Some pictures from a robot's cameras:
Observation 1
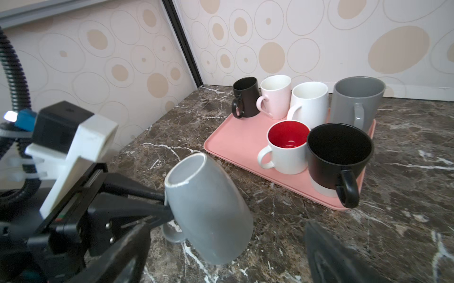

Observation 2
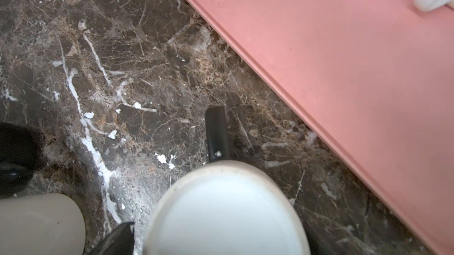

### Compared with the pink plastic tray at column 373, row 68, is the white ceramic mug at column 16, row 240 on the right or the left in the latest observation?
Left

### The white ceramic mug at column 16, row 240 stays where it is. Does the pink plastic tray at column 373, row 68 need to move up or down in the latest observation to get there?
Down

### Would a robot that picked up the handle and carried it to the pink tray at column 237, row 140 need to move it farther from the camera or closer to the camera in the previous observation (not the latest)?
Farther

